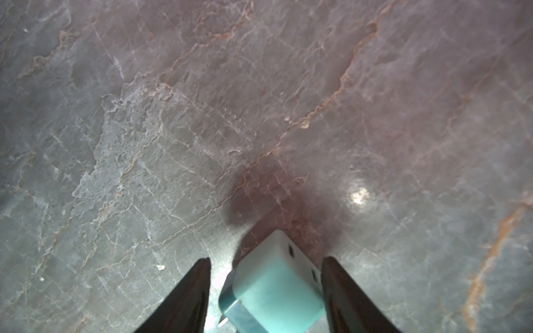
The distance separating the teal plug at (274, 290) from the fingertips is 11 millimeters.
